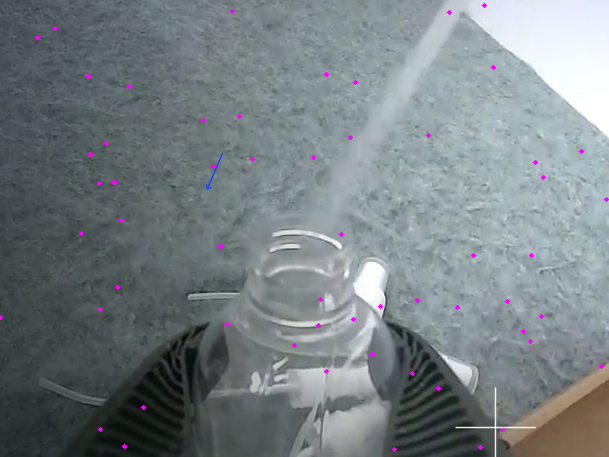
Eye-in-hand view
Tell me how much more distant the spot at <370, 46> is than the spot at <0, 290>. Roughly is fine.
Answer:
approximately 16 centimeters
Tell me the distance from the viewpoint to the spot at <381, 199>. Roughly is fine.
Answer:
approximately 31 centimeters
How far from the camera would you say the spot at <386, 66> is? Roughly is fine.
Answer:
approximately 39 centimeters
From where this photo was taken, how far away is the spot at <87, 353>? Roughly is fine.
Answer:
approximately 23 centimeters
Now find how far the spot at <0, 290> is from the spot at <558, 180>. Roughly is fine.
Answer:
approximately 34 centimeters
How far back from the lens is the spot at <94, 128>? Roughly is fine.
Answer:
approximately 30 centimeters
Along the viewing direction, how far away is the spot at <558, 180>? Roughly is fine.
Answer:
approximately 35 centimeters
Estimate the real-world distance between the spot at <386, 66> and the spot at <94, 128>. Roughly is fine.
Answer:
approximately 21 centimeters
